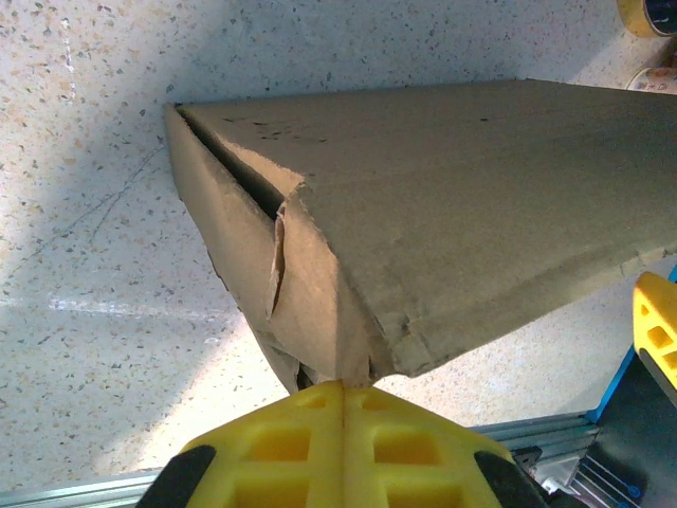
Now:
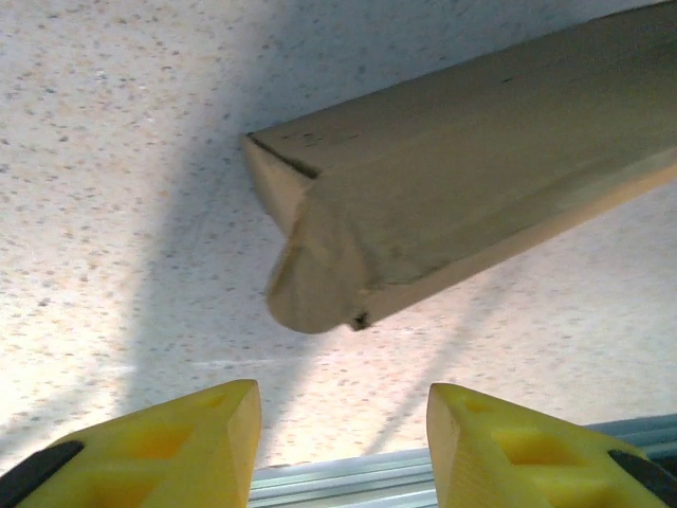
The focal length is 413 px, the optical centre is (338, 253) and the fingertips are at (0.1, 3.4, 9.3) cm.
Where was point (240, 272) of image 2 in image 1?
[150, 266]
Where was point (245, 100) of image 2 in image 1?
[197, 75]
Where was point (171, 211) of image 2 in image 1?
[78, 184]
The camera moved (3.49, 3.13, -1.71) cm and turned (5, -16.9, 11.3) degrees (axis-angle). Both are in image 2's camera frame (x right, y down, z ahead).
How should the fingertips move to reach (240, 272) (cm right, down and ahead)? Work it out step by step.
Same point in image 1: (150, 266)
Lens distortion: small
Without the rotation = (150, 266) rotated by (-5, 16.9, -11.3) degrees = (290, 322)
Shift in x = 290 - 240 = 50 px
Pixels from centre = 290 - 338 = -48 px
Depth = (focal length × move right - pixels from centre × move ahead) / shift = (413 × 3.49 - (-48) × (-1.71)) / 50 = (1441.37 - 82.08) / 50 = 1359.29 / 50 = 27.2 cm
Right of the camera = (x - centre x) × depth / focal length = (240 - 338) × 27.2 / 413 = -6.5 cm
Down from the camera = (y - centre y) × depth / focal length = (272 - 253) × 27.2 / 413 = 1.3 cm
Offset = (right, down, depth) - fingertips = (-6.5, 1.3, 27.2) - (0.1, 3.4, 9.3) = (-6.6, -2.1, 17.9) cm
Would closing now pinch that exact spot? no
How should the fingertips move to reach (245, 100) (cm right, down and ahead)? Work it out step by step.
Same point in image 1: (197, 75)
Lens distortion: small
Without the rotation = (197, 75) rotated by (-5, 16.9, -11.3) degrees = (300, 142)
Shift in x = 300 - 245 = 55 px
Pixels from centre = 300 - 338 = -38 px
Depth = (focal length × move right - pixels from centre × move ahead) / shift = (413 × 3.49 - (-38) × (-1.71)) / 55 = (1441.37 - 64.98) / 55 = 1376.39 / 55 = 25.0 cm
Right of the camera = (x - centre x) × depth / focal length = (245 - 338) × 25.0 / 413 = -5.6 cm
Down from the camera = (y - centre y) × depth / focal length = (100 - 253) × 25.0 / 413 = -9.3 cm
Offset = (right, down, depth) - fingertips = (-5.6, -9.3, 25.0) - (0.1, 3.4, 9.3) = (-5.7, -12.7, 15.7) cm
Would closing now pinch that exact spot? no
